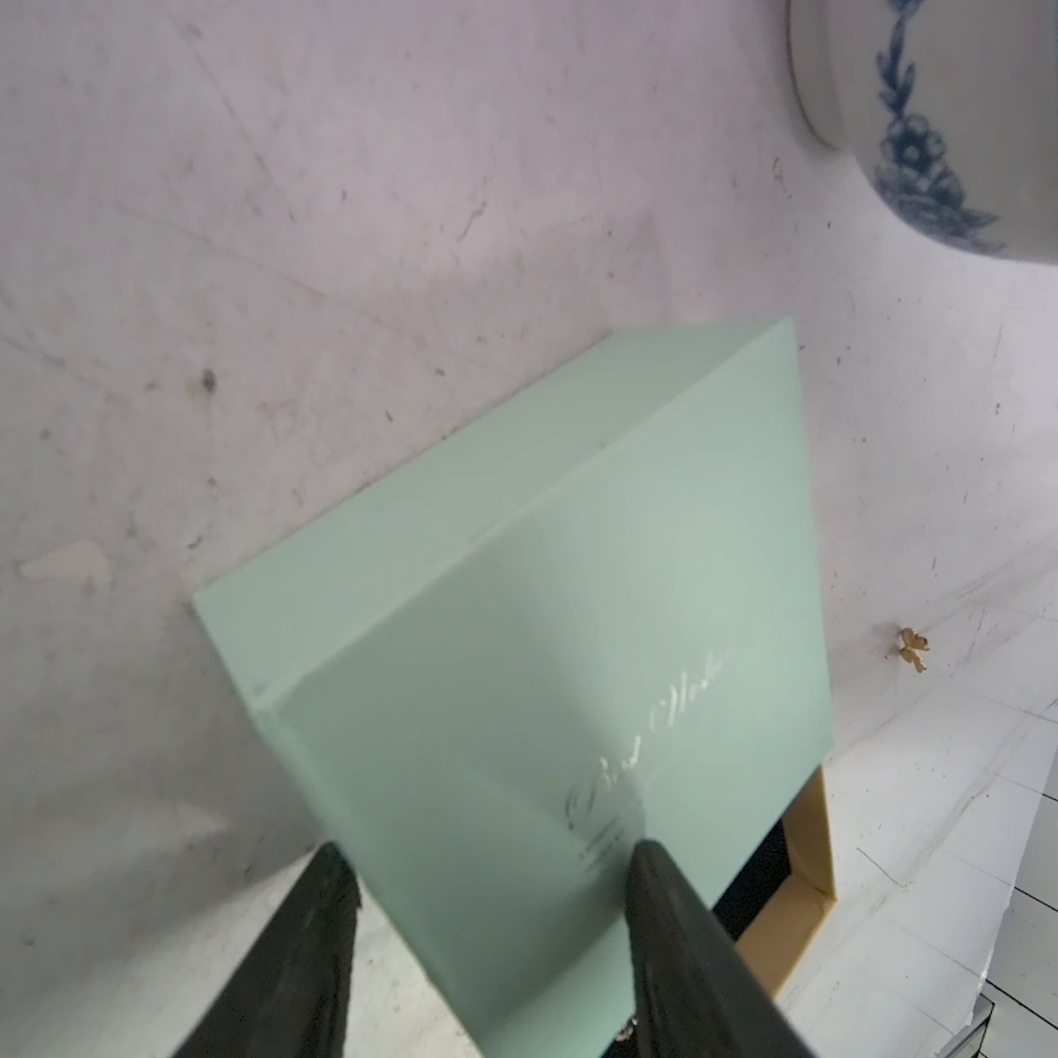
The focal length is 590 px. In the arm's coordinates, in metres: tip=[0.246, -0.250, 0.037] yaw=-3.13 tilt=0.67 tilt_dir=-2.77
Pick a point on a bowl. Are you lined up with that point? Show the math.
Bowl: pixel (1019, 119)
Going straight down, the gripper lands at: (462, 862)
Gap right in the image ≈ 0.081 m
Gap up in the image ≈ 0.106 m
Image right, in the arm's axes = (cos(yaw), sin(yaw)) = (cos(-3.13), sin(-3.13)) = (-1.000, -0.012)
Image up, in the arm's axes = (-sin(yaw), cos(yaw)) = (0.012, -1.000)
Move = gap right * image right + gap up * image up = 0.081 * (-1.000, -0.012) + 0.106 * (0.012, -1.000) = (-0.080, -0.107) m
New position = tip + move = (0.246, -0.250) + (-0.080, -0.107) = (0.166, -0.357) m
Distance to move = sqrt((-0.080)^2 + (-0.107)^2) = 0.134 m
Lined up (within 0.02 m)? 0.134 >= 0.02, so no
